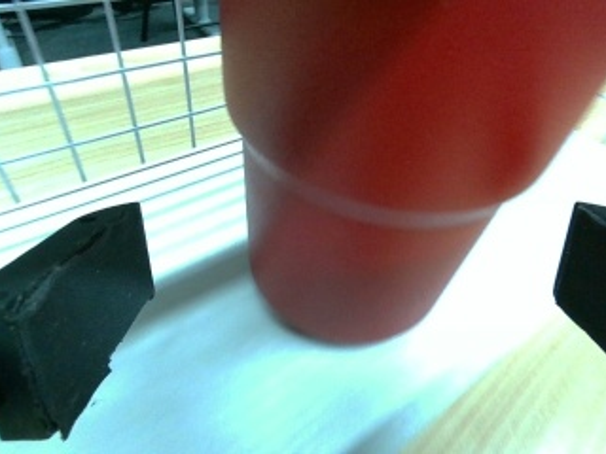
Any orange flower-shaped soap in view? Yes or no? No.
What's the range from the camera to point x=502, y=199 (metres)? Round it. Number only. 0.09
Is point x=499, y=279 more distant from the camera than 0.1 metres? Yes or no? Yes.
